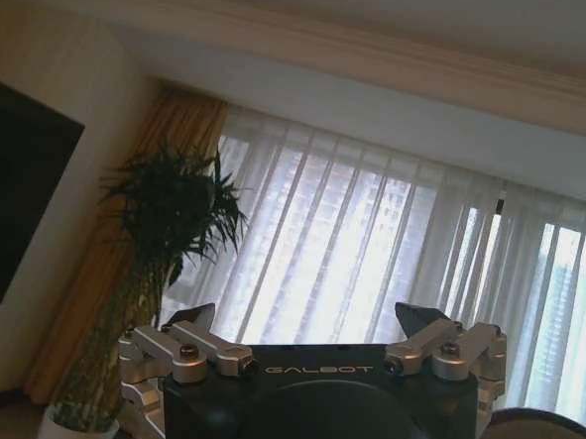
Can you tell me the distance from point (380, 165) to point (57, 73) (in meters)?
1.998

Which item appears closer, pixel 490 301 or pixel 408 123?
pixel 408 123

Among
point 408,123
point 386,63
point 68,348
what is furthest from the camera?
point 68,348

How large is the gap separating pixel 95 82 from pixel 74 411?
1.740m

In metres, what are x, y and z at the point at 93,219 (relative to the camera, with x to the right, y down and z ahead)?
(-1.316, -0.001, 2.547)

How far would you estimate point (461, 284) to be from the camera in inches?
96.84

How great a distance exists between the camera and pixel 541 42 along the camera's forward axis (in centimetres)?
159.0

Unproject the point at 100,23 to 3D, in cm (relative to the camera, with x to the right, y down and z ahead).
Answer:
(-106.6, -108.9, 213.3)

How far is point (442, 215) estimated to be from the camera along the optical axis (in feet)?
8.424

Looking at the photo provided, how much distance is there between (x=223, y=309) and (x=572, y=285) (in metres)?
2.177

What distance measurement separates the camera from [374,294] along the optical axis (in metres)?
2.475

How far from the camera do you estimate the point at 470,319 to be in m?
2.274

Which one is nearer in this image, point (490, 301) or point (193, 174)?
point (193, 174)

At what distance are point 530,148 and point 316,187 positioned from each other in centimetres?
126.3

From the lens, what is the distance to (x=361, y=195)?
2.638 meters

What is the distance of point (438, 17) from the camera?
1638 mm

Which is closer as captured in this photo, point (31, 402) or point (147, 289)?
point (147, 289)

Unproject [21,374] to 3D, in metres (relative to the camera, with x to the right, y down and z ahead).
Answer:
(-1.660, 0.946, 2.337)

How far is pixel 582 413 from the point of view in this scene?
2240mm

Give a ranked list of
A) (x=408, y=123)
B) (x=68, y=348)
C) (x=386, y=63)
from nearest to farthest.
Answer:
1. (x=386, y=63)
2. (x=408, y=123)
3. (x=68, y=348)

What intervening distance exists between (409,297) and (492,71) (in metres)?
1.339

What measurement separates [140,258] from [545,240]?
7.984 ft

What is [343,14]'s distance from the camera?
1799mm
